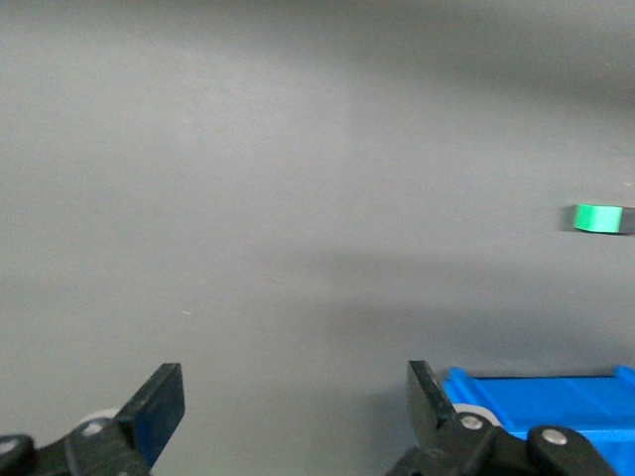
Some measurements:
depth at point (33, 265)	52.5 cm.
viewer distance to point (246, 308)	55.5 cm.
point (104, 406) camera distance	57.3 cm.
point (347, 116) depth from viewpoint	51.1 cm.
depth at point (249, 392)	58.1 cm.
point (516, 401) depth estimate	53.1 cm.
